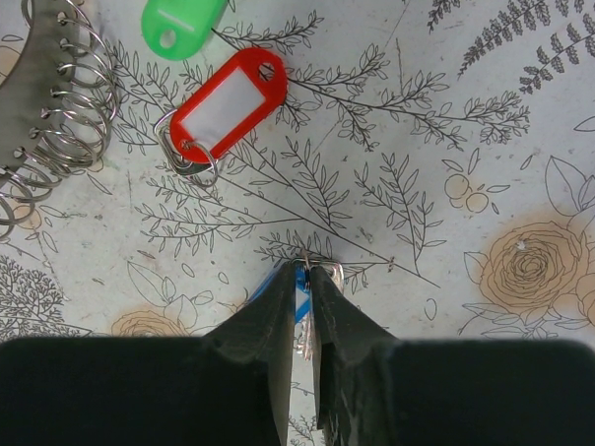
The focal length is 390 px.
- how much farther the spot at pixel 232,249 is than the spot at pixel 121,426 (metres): 0.13
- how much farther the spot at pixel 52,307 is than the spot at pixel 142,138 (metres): 0.03
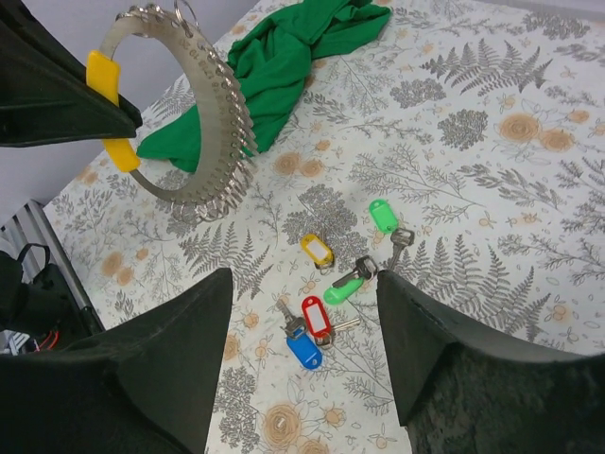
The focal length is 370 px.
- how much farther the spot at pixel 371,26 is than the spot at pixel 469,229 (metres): 0.18
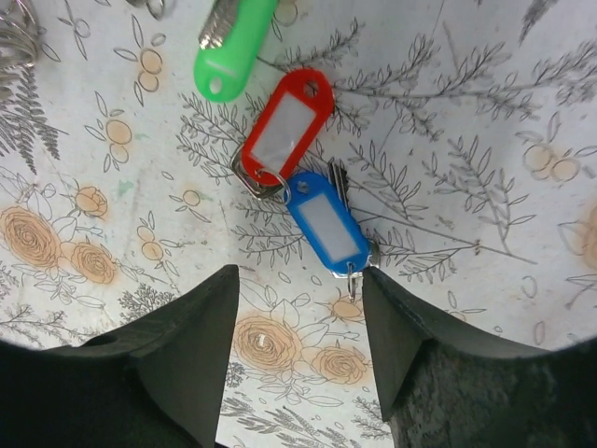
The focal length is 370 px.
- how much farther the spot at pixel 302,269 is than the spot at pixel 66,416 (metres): 0.12
